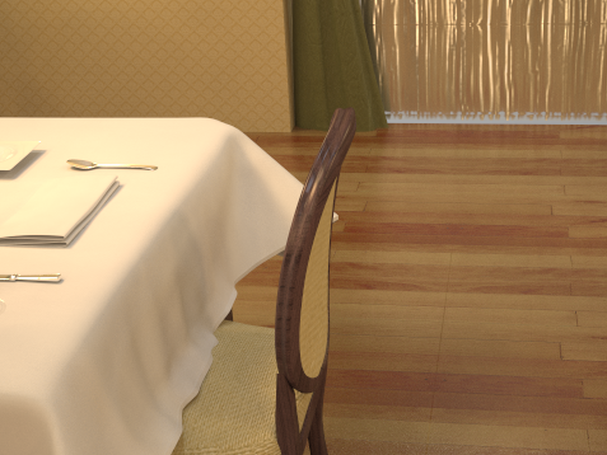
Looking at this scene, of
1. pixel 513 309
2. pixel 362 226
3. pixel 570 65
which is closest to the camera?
pixel 513 309

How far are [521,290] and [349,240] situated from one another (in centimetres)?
63

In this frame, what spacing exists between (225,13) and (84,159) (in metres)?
2.34

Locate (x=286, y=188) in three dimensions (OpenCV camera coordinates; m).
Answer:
(-0.03, -0.08, 2.39)

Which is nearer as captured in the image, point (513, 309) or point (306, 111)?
point (513, 309)

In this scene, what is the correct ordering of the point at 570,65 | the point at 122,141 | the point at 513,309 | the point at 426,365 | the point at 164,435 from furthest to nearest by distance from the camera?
the point at 570,65 → the point at 513,309 → the point at 426,365 → the point at 122,141 → the point at 164,435

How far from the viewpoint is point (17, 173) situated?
220 centimetres

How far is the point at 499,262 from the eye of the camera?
3431 millimetres

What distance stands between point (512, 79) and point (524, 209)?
94cm

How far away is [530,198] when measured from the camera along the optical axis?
3.87 meters

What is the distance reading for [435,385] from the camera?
2814 millimetres

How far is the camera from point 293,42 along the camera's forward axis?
4.58m

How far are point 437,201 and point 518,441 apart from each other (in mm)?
1437

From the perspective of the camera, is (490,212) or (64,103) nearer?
(490,212)

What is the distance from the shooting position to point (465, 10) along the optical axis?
4.48 metres

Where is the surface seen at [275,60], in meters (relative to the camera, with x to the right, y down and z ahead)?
(-0.11, -0.67, 4.52)

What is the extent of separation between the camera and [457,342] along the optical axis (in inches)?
118

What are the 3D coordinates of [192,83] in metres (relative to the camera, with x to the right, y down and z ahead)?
(-0.45, -0.59, 4.62)

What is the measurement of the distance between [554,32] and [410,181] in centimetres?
94

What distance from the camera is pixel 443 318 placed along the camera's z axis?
313 centimetres

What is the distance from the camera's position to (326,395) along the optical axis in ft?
9.19

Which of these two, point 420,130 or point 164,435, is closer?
point 164,435

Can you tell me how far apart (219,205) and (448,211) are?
1719 millimetres
